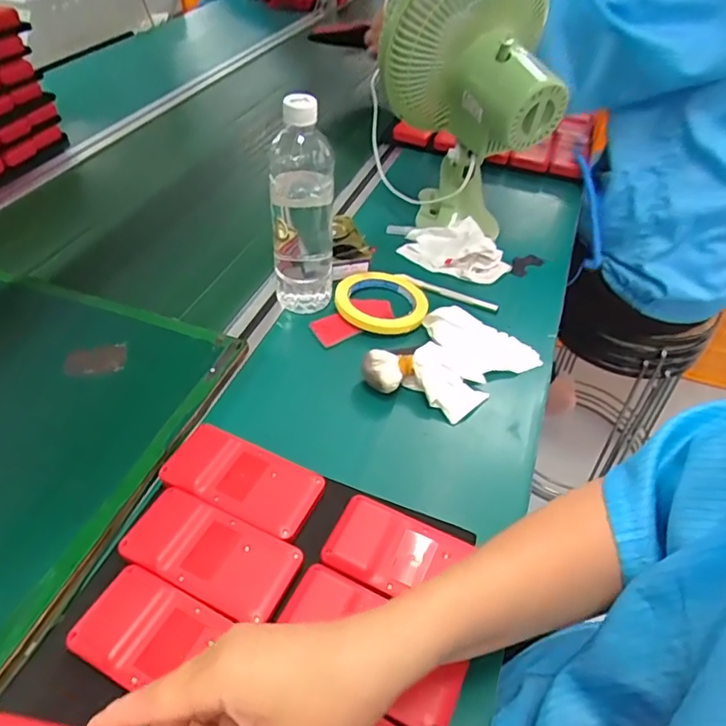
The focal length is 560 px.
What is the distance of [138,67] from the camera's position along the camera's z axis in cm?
148.7

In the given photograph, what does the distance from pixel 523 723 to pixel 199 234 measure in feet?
5.738

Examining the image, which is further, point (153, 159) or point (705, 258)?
point (153, 159)

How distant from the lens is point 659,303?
92.8cm

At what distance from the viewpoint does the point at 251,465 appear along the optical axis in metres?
0.450

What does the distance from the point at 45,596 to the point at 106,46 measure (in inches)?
56.56

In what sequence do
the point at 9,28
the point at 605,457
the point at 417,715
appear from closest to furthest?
the point at 417,715 → the point at 9,28 → the point at 605,457

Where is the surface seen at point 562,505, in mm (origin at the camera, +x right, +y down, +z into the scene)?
(128, 91, 360)

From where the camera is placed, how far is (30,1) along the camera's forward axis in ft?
3.914

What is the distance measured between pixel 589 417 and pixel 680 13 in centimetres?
100.1

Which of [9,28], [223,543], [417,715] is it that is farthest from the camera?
[9,28]

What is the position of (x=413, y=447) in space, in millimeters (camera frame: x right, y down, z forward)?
(48, 81, 533)

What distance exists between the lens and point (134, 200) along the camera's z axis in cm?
179.1

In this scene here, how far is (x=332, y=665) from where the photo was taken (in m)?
0.261

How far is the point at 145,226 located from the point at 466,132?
1466mm

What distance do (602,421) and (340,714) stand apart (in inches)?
56.99

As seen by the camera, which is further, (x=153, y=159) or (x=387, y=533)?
(x=153, y=159)

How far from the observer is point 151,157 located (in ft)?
5.672

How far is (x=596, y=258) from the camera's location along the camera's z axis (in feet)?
3.088

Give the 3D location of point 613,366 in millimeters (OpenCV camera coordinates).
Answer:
(482, 7, 1076)

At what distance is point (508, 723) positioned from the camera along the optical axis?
15.51 inches

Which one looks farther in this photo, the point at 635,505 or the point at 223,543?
the point at 223,543

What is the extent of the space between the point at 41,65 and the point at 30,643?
137.9 centimetres
